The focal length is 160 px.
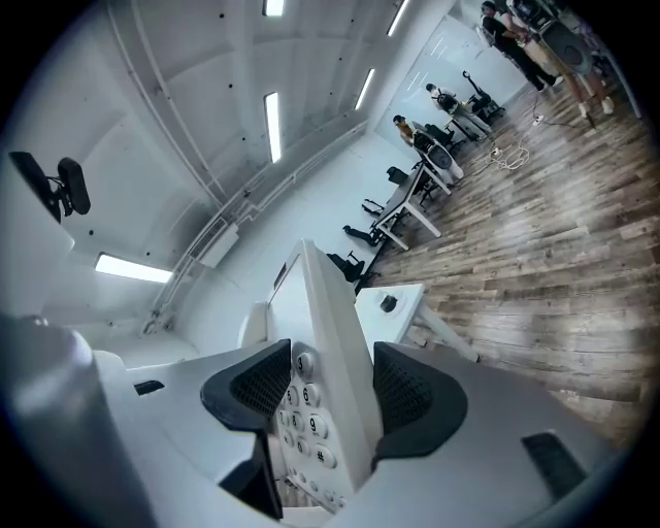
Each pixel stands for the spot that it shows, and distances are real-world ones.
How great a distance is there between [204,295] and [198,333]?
85.4 centimetres

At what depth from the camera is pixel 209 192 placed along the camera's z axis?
204.6 cm

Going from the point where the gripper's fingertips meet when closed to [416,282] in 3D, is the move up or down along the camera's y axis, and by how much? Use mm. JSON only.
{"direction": "down", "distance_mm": 154}

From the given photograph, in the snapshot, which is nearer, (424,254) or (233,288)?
(424,254)

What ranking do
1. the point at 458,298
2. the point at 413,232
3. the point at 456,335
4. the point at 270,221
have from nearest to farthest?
the point at 456,335 < the point at 458,298 < the point at 413,232 < the point at 270,221

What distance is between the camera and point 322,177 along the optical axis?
3.88 metres

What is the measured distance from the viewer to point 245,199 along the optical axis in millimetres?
2743

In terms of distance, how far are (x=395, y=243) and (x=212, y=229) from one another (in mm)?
3565

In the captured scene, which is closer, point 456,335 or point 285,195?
point 456,335

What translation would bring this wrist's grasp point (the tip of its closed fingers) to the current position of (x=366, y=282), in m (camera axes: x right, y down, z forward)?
(0.779, 0.293, 3.154)

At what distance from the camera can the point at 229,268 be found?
3.03m

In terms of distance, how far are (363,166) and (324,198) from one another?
178.3cm

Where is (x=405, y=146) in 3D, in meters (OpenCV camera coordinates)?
(2.480, -3.922, 4.098)

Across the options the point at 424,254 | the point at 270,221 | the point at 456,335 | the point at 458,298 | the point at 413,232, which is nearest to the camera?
the point at 456,335

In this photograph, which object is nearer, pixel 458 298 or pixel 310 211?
pixel 458 298

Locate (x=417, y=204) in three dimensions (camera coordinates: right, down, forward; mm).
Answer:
(2123, -1502, 3386)

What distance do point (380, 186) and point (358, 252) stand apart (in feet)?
7.18

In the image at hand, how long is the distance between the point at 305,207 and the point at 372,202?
1.78 meters

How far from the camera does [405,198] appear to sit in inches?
72.27

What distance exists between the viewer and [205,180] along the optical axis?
2.07 m

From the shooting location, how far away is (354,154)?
167.27 inches

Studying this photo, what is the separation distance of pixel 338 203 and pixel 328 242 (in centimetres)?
111.0

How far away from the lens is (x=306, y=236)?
11.472ft

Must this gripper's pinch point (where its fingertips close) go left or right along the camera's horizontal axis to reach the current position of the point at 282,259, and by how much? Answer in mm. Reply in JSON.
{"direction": "left", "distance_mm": 1048}

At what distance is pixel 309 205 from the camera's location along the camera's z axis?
143.81 inches

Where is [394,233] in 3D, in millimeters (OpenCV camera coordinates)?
(1607, -813, 3704)

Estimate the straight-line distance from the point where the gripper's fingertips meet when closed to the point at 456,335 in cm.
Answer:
88.3
